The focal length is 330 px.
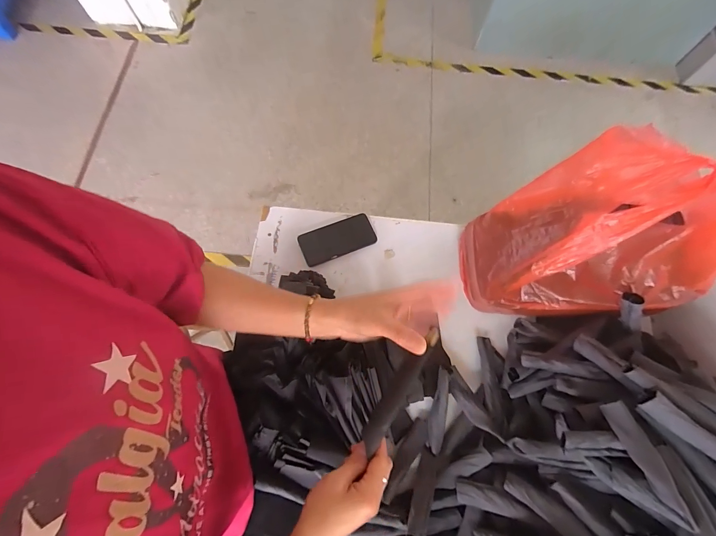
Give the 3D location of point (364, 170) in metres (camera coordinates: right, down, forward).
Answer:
(0.038, -0.532, 1.766)

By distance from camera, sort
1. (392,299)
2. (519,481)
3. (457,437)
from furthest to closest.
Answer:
(457,437)
(519,481)
(392,299)

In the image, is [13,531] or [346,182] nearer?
[13,531]

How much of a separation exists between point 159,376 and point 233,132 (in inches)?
78.03

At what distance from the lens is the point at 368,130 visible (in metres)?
1.837

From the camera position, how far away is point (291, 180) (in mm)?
1801

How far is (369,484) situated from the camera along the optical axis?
1.194 ft

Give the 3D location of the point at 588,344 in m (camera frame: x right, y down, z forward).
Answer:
(0.394, 0.130, 0.557)

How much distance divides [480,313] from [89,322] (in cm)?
64.5

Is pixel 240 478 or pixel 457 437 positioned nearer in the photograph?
pixel 240 478

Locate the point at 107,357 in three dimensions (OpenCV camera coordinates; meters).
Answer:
(-0.183, 0.065, 0.237)

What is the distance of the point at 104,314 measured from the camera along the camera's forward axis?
0.241m

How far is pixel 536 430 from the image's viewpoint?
1.884ft

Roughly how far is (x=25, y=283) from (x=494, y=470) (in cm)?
66.1

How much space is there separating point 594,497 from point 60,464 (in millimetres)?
625

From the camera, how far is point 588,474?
0.484 metres

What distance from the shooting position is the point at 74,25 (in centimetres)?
191.3

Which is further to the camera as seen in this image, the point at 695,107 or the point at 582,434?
the point at 695,107

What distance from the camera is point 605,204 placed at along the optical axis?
0.474 metres

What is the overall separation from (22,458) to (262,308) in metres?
0.243

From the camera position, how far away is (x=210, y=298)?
1.312 feet

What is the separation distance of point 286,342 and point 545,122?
1.831 meters

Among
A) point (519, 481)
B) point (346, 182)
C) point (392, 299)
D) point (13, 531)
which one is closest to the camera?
point (13, 531)
